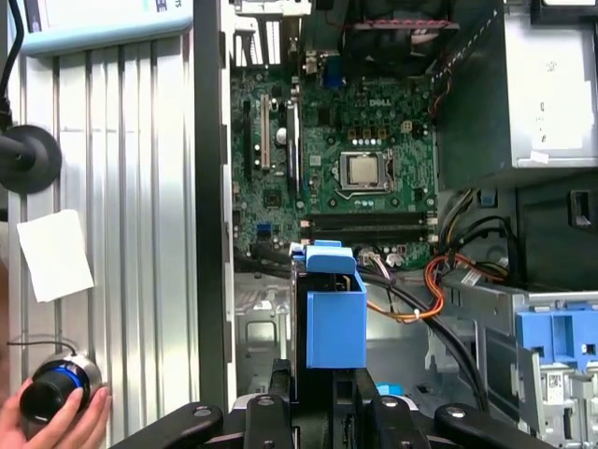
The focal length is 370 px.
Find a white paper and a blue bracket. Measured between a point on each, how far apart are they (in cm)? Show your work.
White paper: at (52, 245), depth ≈ 43.8 cm
Blue bracket: at (337, 313), depth ≈ 12.1 cm
Offset across the image ≈ 30.8 cm
Depth offset = 43.8 - 12.1 = 31.7 cm
Distance = √(offset across the image² + depth offset²) = √(30.8² + 31.7²) = 44.2 cm
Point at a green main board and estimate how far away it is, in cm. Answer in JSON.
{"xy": [383, 111], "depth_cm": 44.5}
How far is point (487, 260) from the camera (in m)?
0.454
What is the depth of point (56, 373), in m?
0.404
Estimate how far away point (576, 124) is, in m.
0.308
